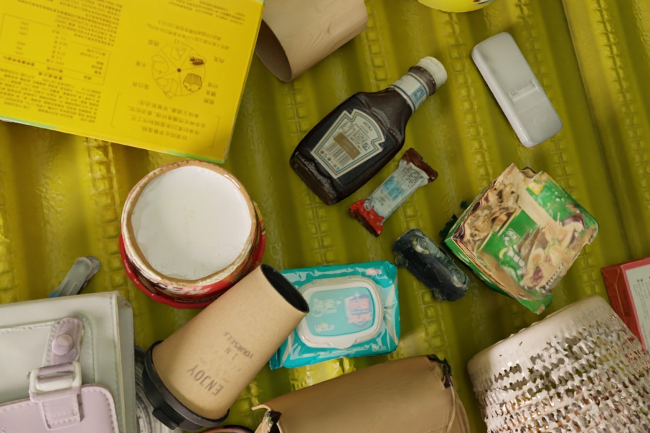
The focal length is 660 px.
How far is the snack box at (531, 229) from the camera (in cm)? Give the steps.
Edge pixels: (476, 197), (564, 276)
True size across the line of sight ≈ 12.2 cm
Apparent size = √((564 − 476)² + (276 − 197)²) = 118 px
Depth = focal length × true size ÷ apparent size = 660 × 12.2 ÷ 118 = 68.2 cm
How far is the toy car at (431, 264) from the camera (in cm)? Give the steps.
Edge pixels: (398, 238), (463, 296)
True size across the line of sight ≈ 9.1 cm
Apparent size = √((463 − 398)² + (296 − 238)²) = 87 px
Depth = focal length × true size ÷ apparent size = 660 × 9.1 ÷ 87 = 69.0 cm
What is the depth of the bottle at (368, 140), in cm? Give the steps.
Edge pixels: (305, 184), (440, 62)
True size across the line of sight ≈ 19.3 cm
Apparent size = √((440 − 305)² + (184 − 62)²) = 182 px
Depth = focal length × true size ÷ apparent size = 660 × 19.3 ÷ 182 = 70.0 cm
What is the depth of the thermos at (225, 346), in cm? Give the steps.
Edge pixels: (152, 412), (305, 299)
True size across the line of sight ≈ 16.7 cm
Apparent size = √((305 − 152)² + (412 − 299)²) = 190 px
Depth = focal length × true size ÷ apparent size = 660 × 16.7 ÷ 190 = 58.0 cm
